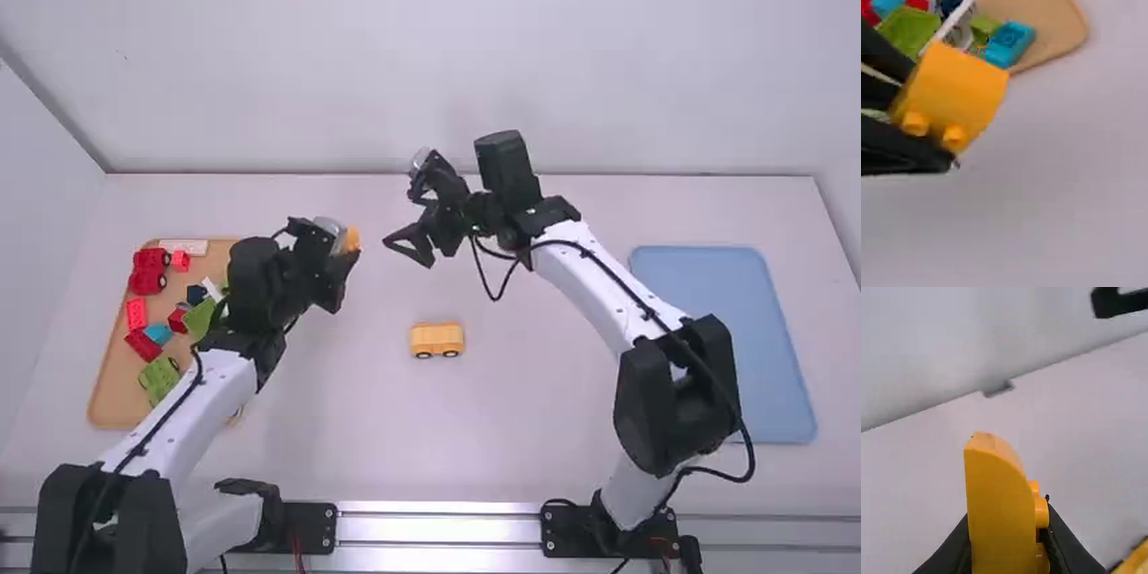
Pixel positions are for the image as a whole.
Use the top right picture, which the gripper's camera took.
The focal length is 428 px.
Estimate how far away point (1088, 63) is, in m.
0.463
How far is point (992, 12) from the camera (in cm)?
53.1
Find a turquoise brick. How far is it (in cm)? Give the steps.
Pixel: (1010, 43)
Endpoints: (992, 31), (1022, 55)
Apparent size = √((1022 - 992)² + (55 - 31)²) = 38 px
Physical size ≈ 4.3 cm
Distance = focal length · physical size / apparent size = 428 · 4.3 / 38 = 48.4 cm
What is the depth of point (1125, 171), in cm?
38.1
